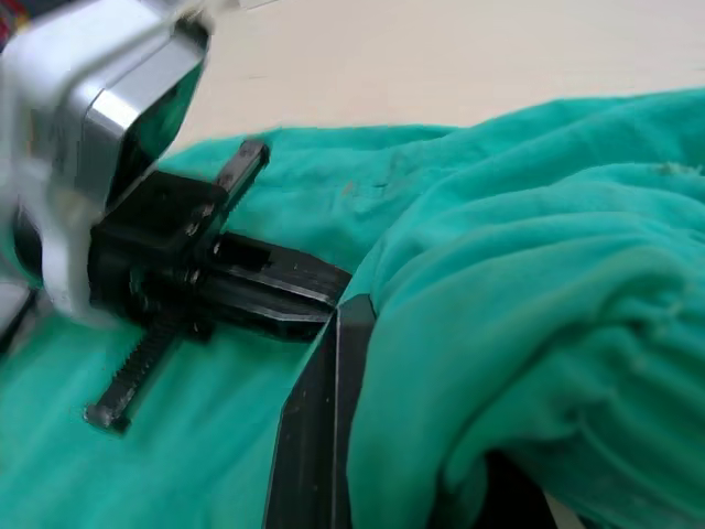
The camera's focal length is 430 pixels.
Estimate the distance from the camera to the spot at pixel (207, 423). 13.9 cm
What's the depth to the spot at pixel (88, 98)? 9.6 cm
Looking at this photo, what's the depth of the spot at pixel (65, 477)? 14.1 cm
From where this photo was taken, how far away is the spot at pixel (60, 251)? 13.2 cm
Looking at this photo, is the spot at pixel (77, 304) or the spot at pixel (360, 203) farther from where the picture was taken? The spot at pixel (360, 203)
